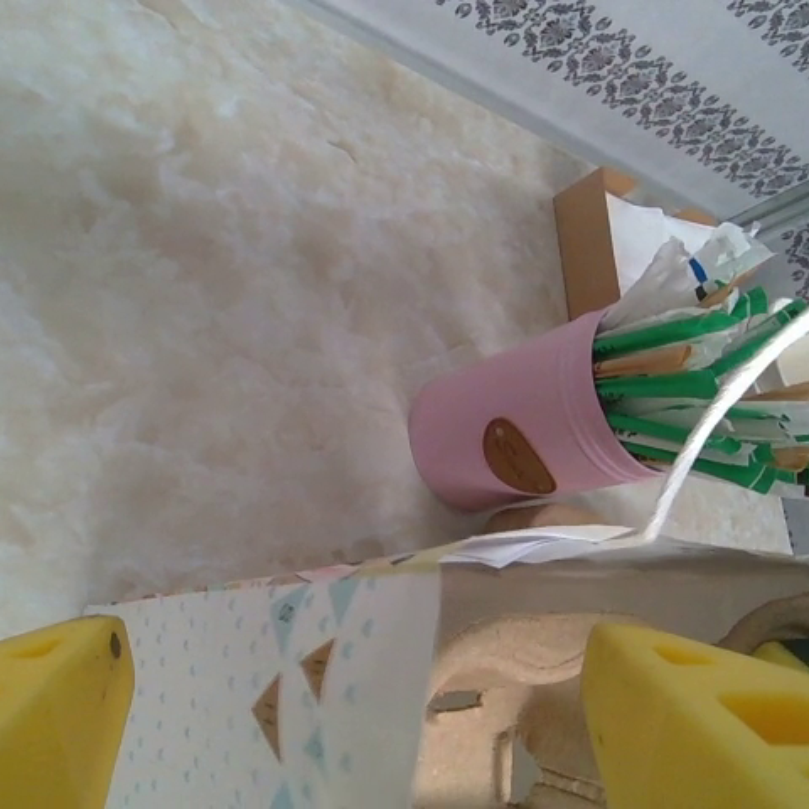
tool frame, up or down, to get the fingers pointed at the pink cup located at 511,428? down
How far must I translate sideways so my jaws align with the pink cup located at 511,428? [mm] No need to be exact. right 91
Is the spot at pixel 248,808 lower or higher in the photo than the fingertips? lower
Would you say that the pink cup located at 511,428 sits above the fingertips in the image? yes
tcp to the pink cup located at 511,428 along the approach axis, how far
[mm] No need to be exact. 282
